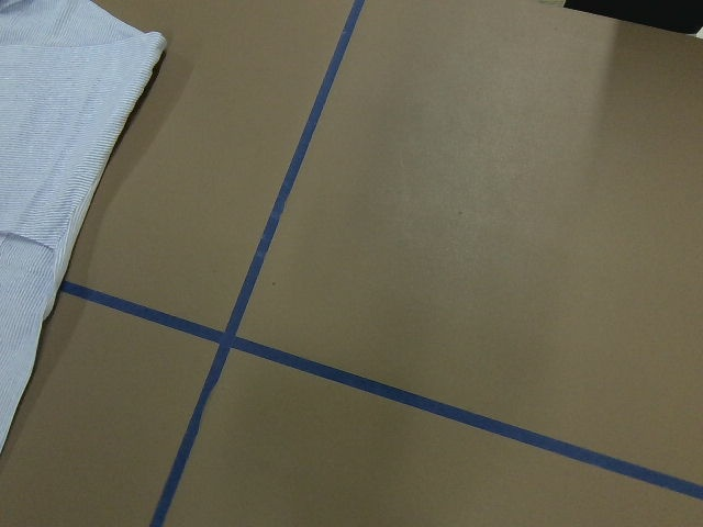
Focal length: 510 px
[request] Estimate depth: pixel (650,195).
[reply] 44.2 cm
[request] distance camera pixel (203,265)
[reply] 44.4 cm
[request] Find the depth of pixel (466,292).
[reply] 42.7 cm
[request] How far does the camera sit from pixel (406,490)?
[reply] 38.9 cm
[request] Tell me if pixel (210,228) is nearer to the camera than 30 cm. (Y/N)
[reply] N
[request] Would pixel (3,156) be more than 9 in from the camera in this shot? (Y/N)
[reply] Y
